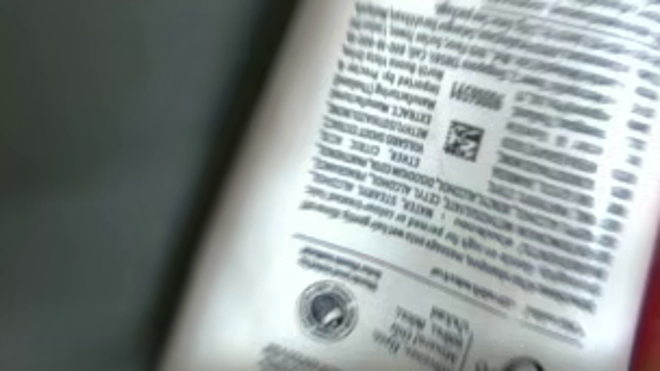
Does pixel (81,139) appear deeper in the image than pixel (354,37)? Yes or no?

yes

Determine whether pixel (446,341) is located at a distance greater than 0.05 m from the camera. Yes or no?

yes

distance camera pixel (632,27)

0.084 m

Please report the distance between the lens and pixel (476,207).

0.086 m

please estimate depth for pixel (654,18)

0.085 m

